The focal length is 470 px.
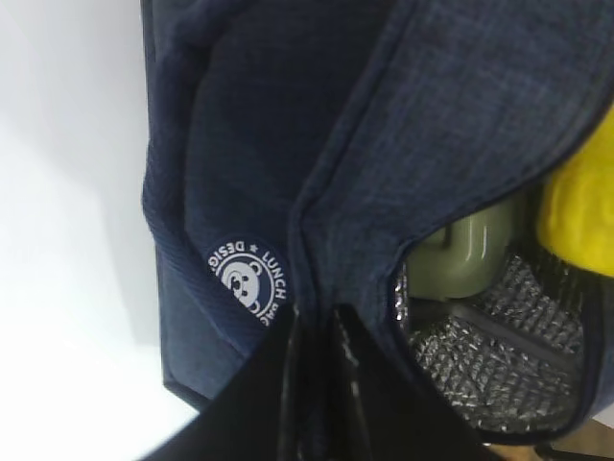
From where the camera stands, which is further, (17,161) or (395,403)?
(17,161)

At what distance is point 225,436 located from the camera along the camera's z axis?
0.213ft

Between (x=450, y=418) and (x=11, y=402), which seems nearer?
(x=450, y=418)

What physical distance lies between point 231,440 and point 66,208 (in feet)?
0.50

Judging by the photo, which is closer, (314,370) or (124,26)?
(314,370)

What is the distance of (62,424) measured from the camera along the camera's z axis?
203 mm

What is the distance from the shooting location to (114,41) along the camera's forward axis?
0.18m

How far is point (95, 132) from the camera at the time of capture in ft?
0.61

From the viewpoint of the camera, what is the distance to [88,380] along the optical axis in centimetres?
20.3

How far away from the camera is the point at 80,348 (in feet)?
0.65

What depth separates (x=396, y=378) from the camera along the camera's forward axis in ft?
0.27

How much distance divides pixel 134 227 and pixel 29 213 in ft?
0.12

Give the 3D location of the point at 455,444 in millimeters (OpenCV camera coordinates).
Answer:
(19, 31, 64)

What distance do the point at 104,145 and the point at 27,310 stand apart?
0.07 m

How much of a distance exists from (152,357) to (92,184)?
0.265 feet

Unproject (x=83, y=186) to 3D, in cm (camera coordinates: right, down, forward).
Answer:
(-8.9, -1.2, 18.7)

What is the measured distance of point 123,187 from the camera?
0.632 ft
